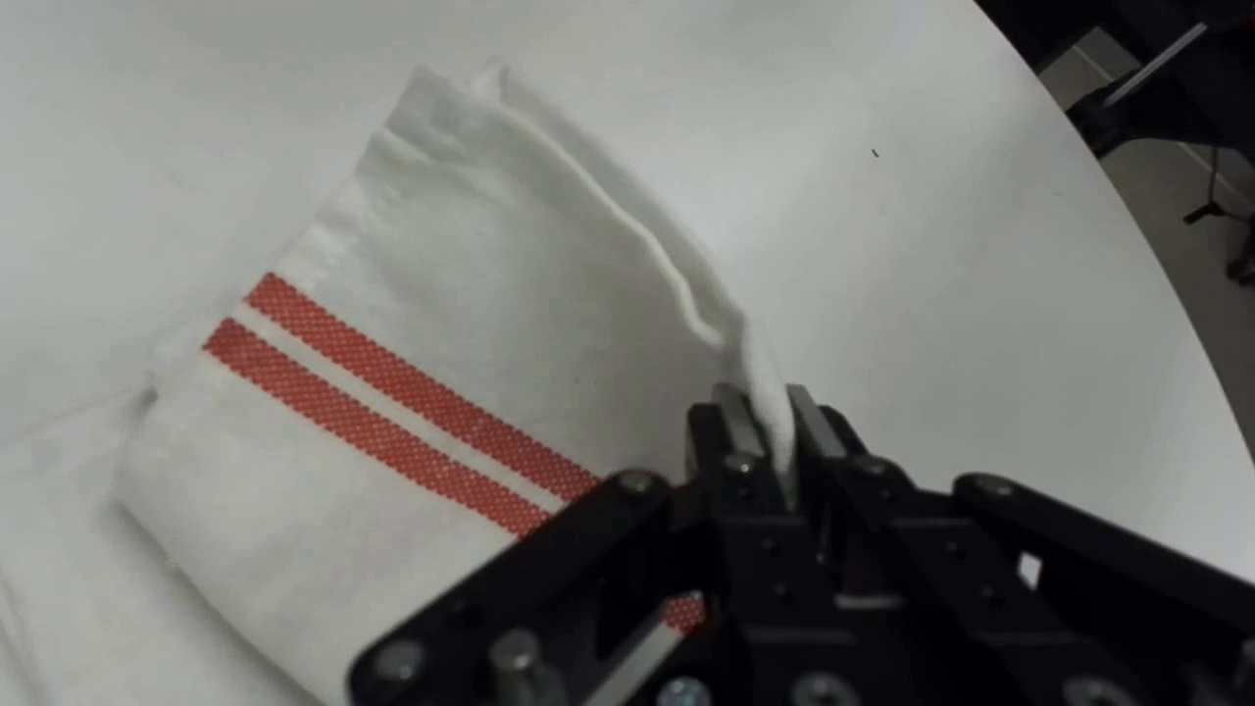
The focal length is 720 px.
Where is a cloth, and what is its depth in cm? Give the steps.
Location: (473, 349)
Edges: (255, 645), (658, 208)
Span in the image = √((658 − 255)² + (645 − 208)²) = 594 px
Real span ≈ 14.6 cm
Distance from the camera = focal length × real span ÷ span in the image = 720 × 14.6 ÷ 594 = 17.7 cm
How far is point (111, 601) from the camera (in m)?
0.179
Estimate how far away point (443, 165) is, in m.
0.188
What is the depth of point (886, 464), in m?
0.131
